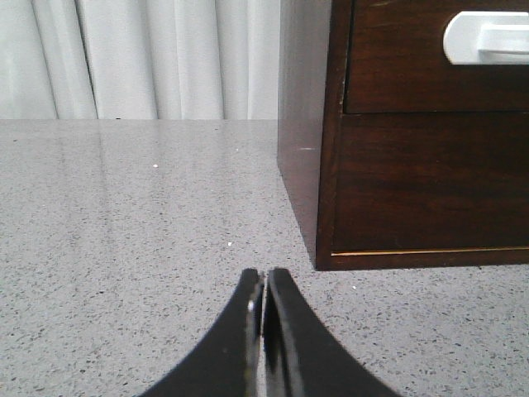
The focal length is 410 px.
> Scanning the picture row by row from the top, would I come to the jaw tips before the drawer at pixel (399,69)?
No.
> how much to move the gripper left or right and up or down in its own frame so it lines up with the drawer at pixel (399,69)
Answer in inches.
Go 3.4 inches to the right and 1.9 inches up.
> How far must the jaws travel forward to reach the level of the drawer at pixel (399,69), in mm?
Still 161 millimetres.
